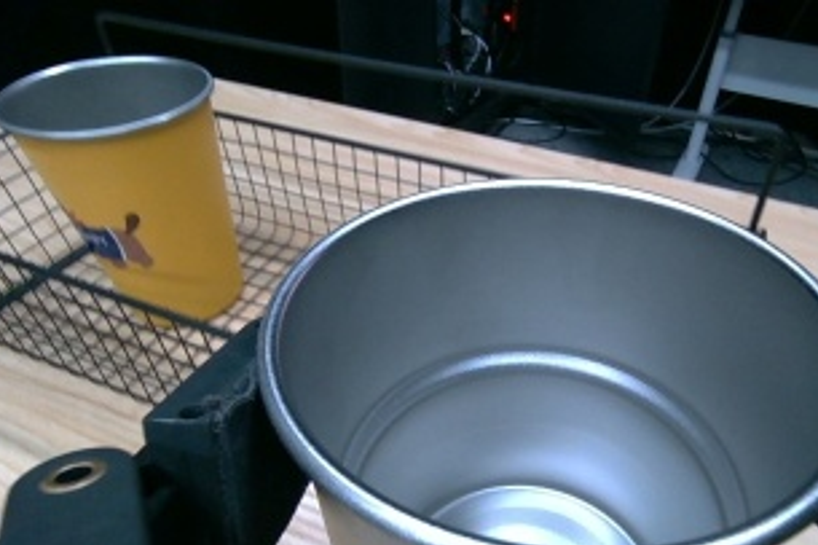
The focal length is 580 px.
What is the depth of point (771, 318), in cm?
8.9
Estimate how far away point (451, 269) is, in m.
0.104
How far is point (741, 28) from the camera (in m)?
1.624
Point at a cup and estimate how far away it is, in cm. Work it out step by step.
Location: (164, 256)
Edges: (96, 60), (131, 297)
Size in the image = √((131 - 96)² + (297 - 60)²) = 240 px
True size ≈ 11.3 cm
Distance from the camera = focal length × true size / size in the image = 580 × 11.3 / 240 = 27.3 cm
